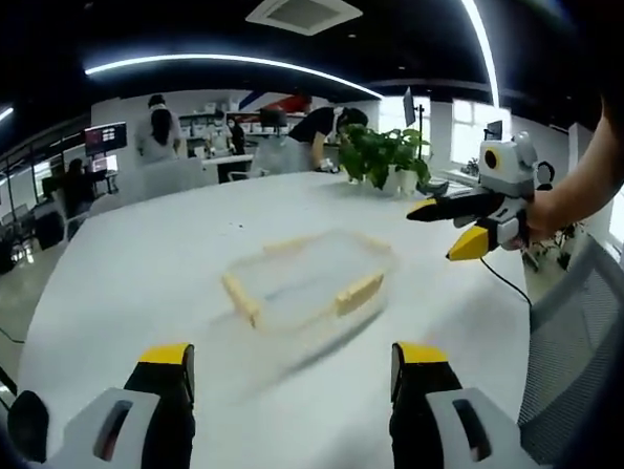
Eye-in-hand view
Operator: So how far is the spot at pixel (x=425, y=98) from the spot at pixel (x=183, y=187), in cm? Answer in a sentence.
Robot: The distance from the spot at pixel (x=425, y=98) to the spot at pixel (x=183, y=187) is 630.3 centimeters.
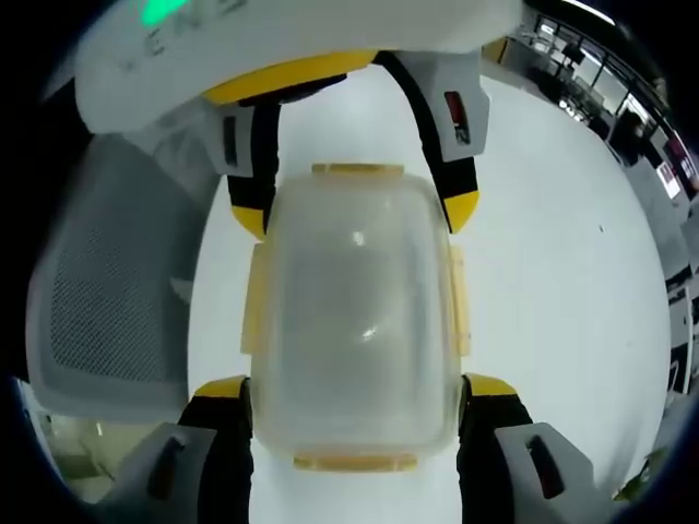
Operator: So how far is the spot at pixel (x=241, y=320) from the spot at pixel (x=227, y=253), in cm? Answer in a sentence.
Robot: The distance from the spot at pixel (x=241, y=320) to the spot at pixel (x=227, y=253) is 6.9 centimeters.
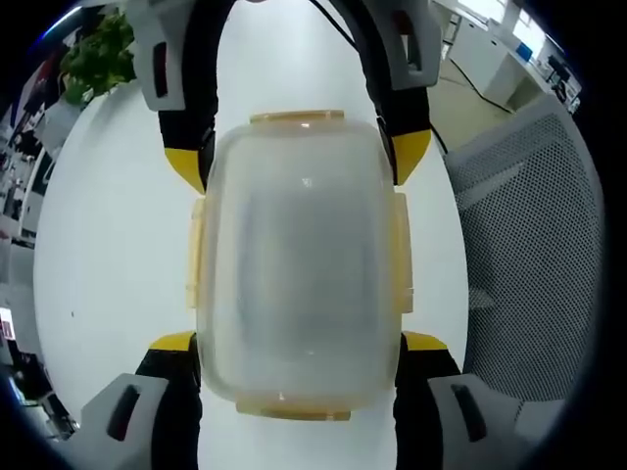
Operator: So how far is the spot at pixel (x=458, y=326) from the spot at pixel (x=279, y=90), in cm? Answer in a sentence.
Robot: The distance from the spot at pixel (x=458, y=326) to the spot at pixel (x=279, y=90) is 33.3 centimeters.
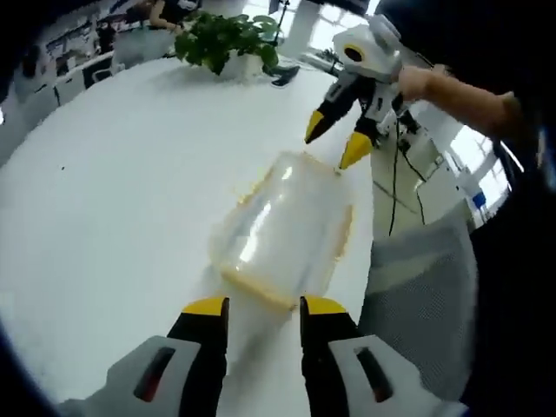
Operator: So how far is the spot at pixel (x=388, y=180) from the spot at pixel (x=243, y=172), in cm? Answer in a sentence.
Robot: The distance from the spot at pixel (x=388, y=180) to the spot at pixel (x=243, y=172) is 241.5 centimeters.
